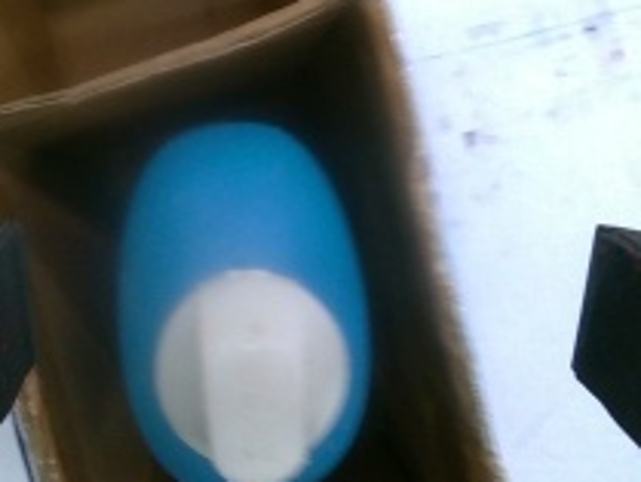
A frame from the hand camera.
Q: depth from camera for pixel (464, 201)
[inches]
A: The depth is 12.4 inches.
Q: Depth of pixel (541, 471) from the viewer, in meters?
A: I'd say 0.323 meters.
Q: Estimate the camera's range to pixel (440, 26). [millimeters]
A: Its depth is about 311 millimeters.
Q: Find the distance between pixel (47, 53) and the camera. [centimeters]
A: Somewhere near 26.6 centimeters.
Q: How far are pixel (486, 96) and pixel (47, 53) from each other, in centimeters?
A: Roughly 19.7 centimeters.
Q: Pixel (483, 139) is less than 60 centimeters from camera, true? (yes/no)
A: yes
